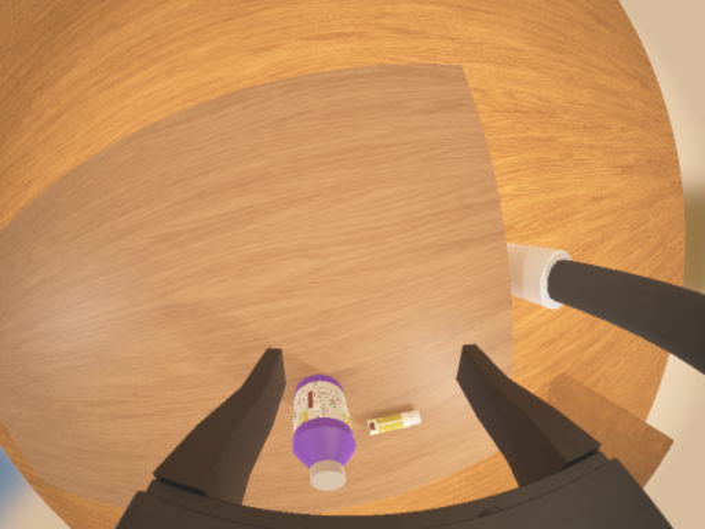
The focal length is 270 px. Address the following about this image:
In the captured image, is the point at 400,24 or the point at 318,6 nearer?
the point at 318,6

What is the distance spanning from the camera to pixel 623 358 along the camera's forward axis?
1.484 metres

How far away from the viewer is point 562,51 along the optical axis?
100.8 centimetres

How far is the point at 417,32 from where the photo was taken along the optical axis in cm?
88.9

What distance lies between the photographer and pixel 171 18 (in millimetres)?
698

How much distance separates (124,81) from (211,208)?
4.003 feet

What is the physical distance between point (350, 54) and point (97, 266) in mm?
1092

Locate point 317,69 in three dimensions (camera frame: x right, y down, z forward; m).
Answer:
(-0.134, -0.746, 0.863)

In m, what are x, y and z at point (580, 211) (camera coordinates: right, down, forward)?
(1.277, -0.297, 1.147)

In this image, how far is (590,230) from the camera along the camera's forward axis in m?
1.180

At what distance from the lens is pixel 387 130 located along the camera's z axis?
283 millimetres

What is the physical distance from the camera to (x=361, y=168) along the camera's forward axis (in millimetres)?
285

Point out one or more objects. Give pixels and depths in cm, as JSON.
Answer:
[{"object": "bottle", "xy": [322, 431], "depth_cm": 21.2}, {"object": "battery", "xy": [393, 422], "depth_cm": 31.7}]

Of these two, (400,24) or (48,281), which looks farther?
(400,24)

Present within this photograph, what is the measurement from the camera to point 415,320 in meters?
0.319

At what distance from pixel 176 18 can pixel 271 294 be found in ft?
4.668

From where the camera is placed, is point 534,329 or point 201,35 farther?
point 534,329

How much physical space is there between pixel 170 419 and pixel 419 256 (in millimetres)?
409
